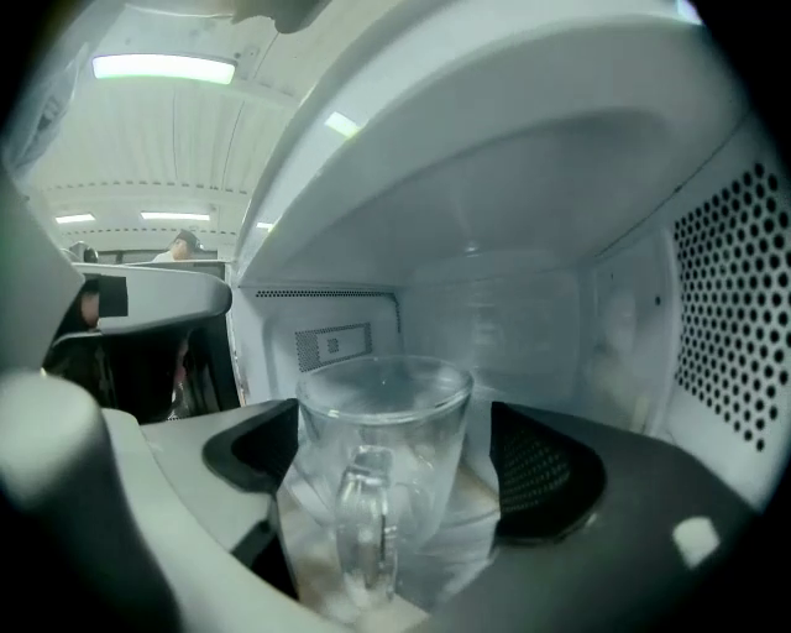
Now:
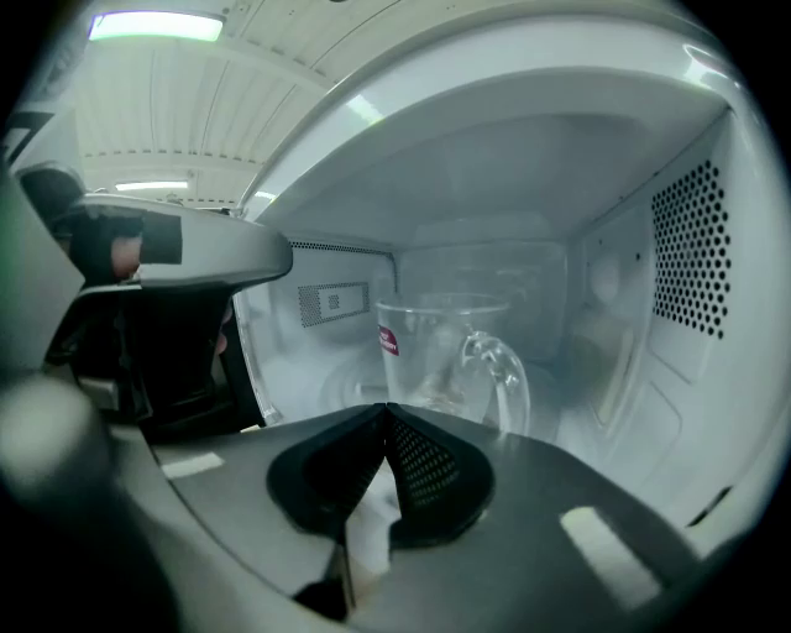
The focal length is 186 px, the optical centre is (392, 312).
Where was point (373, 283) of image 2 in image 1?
[375, 325]
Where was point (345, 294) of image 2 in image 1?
[345, 337]
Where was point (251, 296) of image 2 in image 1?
[247, 343]
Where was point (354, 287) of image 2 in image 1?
[354, 330]
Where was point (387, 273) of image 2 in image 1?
[389, 314]
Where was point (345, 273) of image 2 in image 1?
[345, 317]
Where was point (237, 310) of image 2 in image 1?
[234, 357]
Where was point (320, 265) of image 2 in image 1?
[318, 310]
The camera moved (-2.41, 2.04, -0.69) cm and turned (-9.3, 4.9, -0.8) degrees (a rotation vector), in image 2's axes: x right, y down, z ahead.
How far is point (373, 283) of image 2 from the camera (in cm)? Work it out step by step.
Same point in image 1: (375, 325)
Lens distortion: small
Without the rotation = (375, 325) rotated by (9.3, -4.9, 0.8) degrees = (359, 294)
Disparity in x = 359 - 373 = -14 px
Pixels from centre = 359 - 392 = -33 px
Depth = (focal length × move right - pixels from centre × move ahead) / disparity = (186 × (-2.41) - (-33) × (-0.69)) / (-14) = (-448.26 - 22.77) / (-14) = -471.03 / (-14) = 33.6 cm
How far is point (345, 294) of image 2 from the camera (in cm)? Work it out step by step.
Same point in image 1: (345, 337)
Lens distortion: small
Without the rotation = (345, 337) rotated by (9.3, -4.9, 0.8) degrees = (328, 306)
Disparity in x = 328 - 345 = -17 px
Pixels from centre = 328 - 392 = -64 px
Depth = (focal length × move right - pixels from centre × move ahead) / disparity = (186 × (-2.41) - (-64) × (-0.69)) / (-17) = (-448.26 - 44.16) / (-17) = -492.42 / (-17) = 29.0 cm
